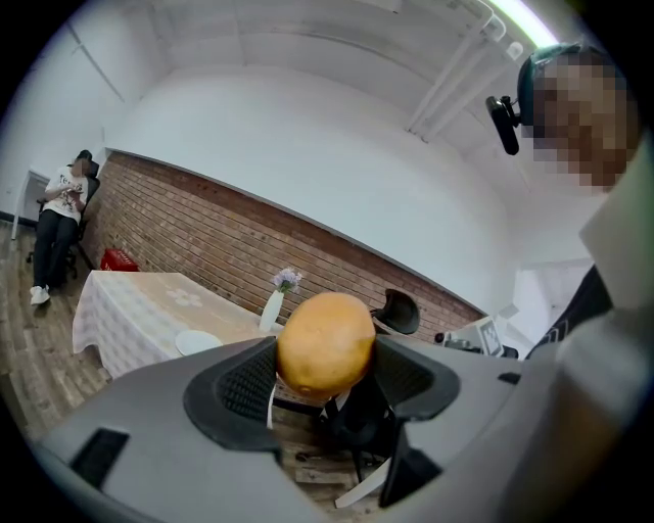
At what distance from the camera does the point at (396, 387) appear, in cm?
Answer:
6.2cm.
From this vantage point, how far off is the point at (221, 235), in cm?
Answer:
About 99.5cm from the camera.
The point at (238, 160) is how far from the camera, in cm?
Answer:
Roughly 91.4cm.
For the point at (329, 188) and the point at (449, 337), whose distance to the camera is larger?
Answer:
The more distant is the point at (329, 188).
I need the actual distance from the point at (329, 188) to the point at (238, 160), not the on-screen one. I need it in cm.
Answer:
~70.2cm
